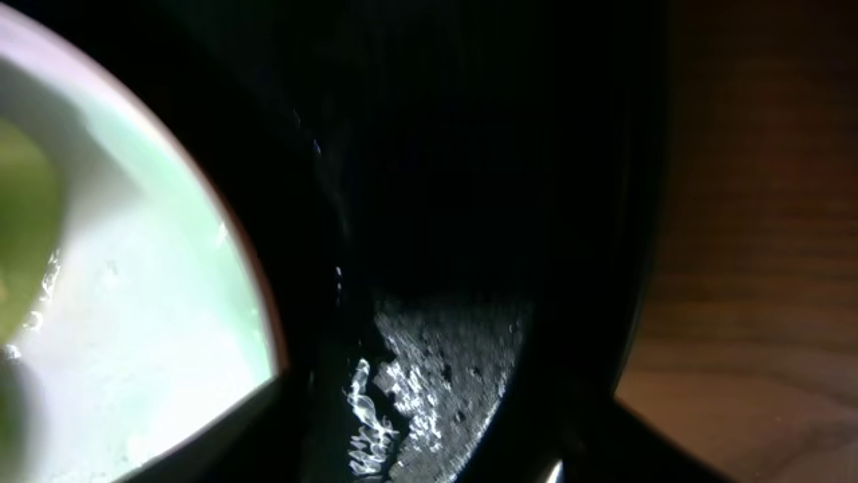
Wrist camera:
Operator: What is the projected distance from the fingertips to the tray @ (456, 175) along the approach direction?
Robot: 1.3in.
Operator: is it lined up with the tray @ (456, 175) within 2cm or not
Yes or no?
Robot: No.
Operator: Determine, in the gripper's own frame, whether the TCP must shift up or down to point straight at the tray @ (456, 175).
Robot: Up.
